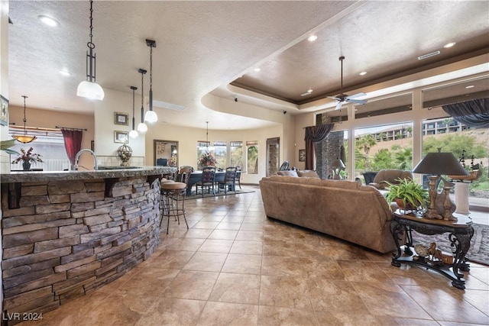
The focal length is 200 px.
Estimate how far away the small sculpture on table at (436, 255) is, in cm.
218.8
